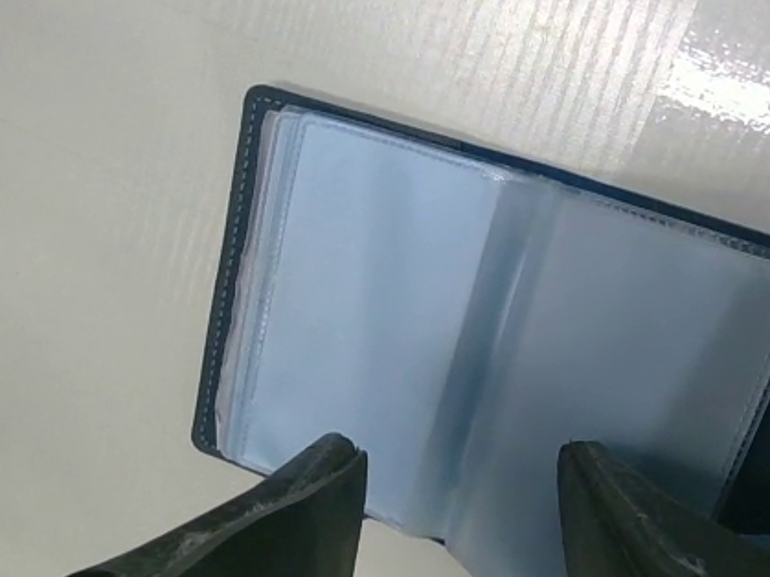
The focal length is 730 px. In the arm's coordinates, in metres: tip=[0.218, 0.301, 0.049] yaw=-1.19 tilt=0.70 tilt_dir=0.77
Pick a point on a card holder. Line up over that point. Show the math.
Card holder: pixel (513, 331)
Going straight down, the gripper lands at: (504, 421)
Gap right in the image ≈ 0.001 m
Gap up in the image ≈ 0.022 m
Image right, in the arm's axes = (cos(yaw), sin(yaw)) = (cos(-1.19), sin(-1.19)) = (0.372, -0.928)
Image up, in the arm's axes = (-sin(yaw), cos(yaw)) = (0.928, 0.372)
Move = gap right * image right + gap up * image up = 0.001 * (0.372, -0.928) + 0.022 * (0.928, 0.372) = (0.021, 0.007) m
Goal = tip + move = (0.218, 0.301) + (0.021, 0.007) = (0.239, 0.308) m
Length of the move = sqrt(0.021^2 + 0.007^2) = 0.022 m
Lined up to begin with (within 0.02 m)? 0.022 >= 0.02, so no
